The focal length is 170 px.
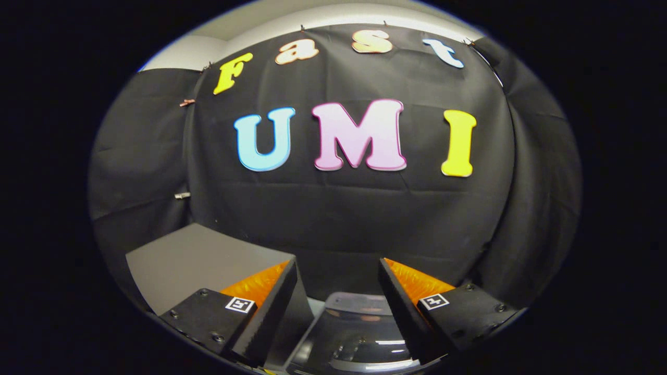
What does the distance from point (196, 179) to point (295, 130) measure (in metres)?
0.746

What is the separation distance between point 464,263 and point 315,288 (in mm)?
974

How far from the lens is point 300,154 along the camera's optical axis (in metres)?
0.677

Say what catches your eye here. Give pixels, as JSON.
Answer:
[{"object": "small metal clip", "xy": [182, 196]}, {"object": "pale room wall", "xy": [182, 49]}]

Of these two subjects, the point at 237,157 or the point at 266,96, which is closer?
the point at 266,96

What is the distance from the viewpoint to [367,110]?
58.9 cm

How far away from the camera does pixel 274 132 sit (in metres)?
0.662

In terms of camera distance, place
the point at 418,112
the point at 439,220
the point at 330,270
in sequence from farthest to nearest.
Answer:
the point at 330,270 > the point at 439,220 > the point at 418,112

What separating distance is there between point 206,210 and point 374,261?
3.552 feet

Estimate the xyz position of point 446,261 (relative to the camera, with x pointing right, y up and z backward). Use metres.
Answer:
(0.615, -0.465, -0.721)

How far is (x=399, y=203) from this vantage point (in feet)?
2.195

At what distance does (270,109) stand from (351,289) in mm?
1223

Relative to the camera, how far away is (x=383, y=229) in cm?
71.2

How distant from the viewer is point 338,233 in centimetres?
75.0

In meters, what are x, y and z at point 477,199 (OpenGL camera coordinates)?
(0.679, -0.048, -0.603)

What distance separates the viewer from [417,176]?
0.628 m

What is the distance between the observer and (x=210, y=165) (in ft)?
2.445
